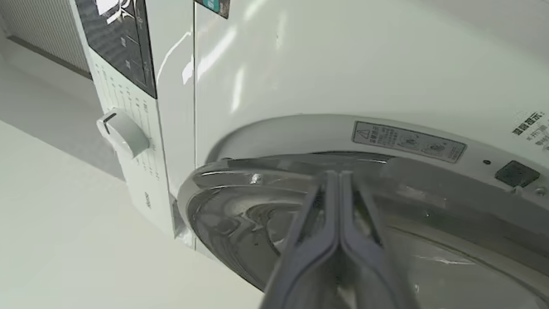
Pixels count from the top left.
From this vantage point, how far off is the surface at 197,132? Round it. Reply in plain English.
Along the camera's viewing axis, the surface at 197,132 is 38 centimeters out.
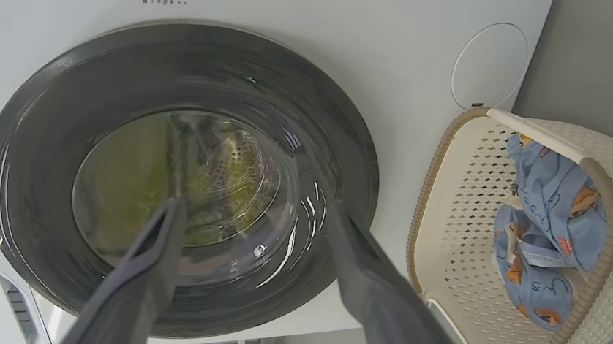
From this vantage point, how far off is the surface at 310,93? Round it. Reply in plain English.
Along the camera's viewing axis, the surface at 310,93 is 39 centimeters out.
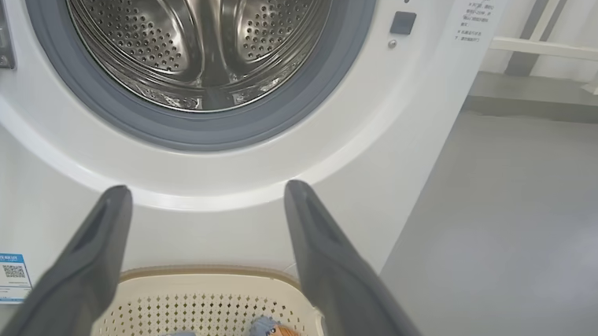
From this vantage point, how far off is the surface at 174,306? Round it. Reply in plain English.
Along the camera's viewing axis, the surface at 174,306 is 52 centimeters out.
